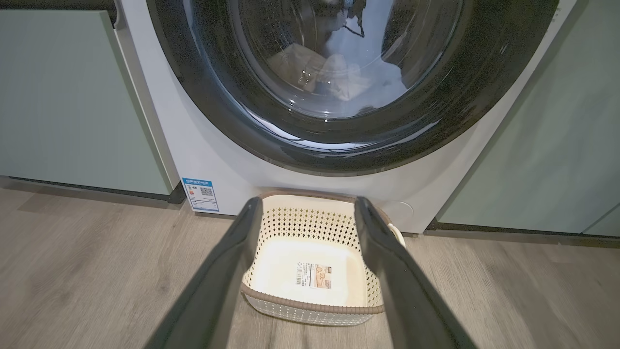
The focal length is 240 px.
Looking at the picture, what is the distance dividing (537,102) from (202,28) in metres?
0.506

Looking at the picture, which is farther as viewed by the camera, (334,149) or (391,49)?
(334,149)

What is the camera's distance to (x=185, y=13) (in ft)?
0.947

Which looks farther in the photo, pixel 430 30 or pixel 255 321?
pixel 255 321

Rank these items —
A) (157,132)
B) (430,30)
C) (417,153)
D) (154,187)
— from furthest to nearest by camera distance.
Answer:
(154,187), (157,132), (417,153), (430,30)

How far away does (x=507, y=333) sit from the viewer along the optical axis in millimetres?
471

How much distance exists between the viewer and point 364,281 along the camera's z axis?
51.6 centimetres

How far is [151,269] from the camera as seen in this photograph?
20.98 inches

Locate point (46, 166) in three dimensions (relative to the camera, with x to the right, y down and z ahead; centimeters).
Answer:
(-61.6, -0.9, 52.9)

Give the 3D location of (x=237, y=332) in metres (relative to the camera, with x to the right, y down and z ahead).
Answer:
(-0.132, 0.305, 0.439)

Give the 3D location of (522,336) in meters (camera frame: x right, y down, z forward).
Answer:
(0.451, 0.349, 0.468)

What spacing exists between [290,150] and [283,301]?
9.37 inches

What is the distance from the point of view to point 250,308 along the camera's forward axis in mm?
473

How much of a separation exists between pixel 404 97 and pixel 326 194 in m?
0.252

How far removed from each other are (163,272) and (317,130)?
471 millimetres

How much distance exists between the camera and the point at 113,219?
0.626 meters

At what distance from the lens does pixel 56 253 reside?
541 millimetres

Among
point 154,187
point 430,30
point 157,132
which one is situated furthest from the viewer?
point 154,187

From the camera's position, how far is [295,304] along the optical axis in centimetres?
34.6

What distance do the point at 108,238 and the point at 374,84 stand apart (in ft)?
2.335

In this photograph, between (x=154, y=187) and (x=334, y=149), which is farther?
(x=154, y=187)

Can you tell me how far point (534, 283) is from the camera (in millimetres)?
561

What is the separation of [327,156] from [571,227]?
2.238 ft
